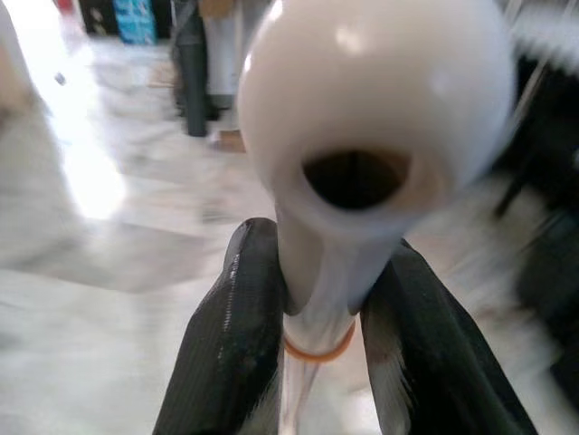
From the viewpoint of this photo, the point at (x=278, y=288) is 0.071m away.
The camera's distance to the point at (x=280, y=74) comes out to 0.054m.
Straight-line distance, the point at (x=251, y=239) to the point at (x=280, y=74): 0.038m.
